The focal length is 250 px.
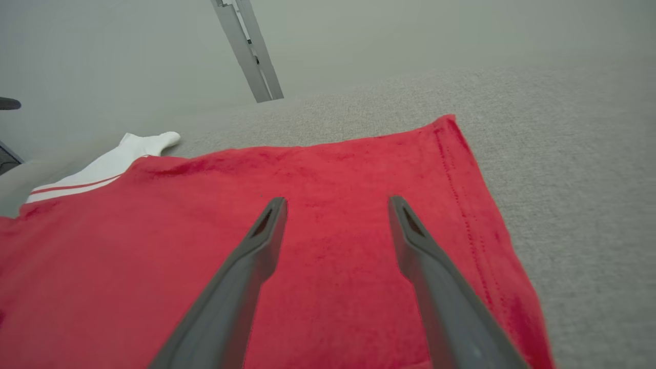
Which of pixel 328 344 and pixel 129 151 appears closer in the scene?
pixel 328 344

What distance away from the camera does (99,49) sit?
23.66 inches

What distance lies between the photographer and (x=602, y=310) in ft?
0.312

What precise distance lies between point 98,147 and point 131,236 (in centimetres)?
26.8

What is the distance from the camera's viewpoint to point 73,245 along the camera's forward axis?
0.191 m

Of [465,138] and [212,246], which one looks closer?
[212,246]

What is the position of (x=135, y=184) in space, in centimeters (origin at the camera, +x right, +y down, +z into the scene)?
(-17.9, 0.1, 23.0)

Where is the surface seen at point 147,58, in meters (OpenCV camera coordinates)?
(-0.448, -0.311, 0.611)

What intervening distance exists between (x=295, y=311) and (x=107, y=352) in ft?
0.342

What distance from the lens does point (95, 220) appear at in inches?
8.14

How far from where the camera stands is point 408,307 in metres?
0.108

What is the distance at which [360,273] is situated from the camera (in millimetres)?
124

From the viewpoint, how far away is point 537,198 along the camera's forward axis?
0.451 feet

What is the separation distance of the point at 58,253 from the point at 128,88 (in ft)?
2.166

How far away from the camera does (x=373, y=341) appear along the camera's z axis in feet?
0.335

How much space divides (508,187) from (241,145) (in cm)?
21.9

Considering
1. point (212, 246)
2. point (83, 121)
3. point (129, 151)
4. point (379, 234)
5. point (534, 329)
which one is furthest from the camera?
point (83, 121)
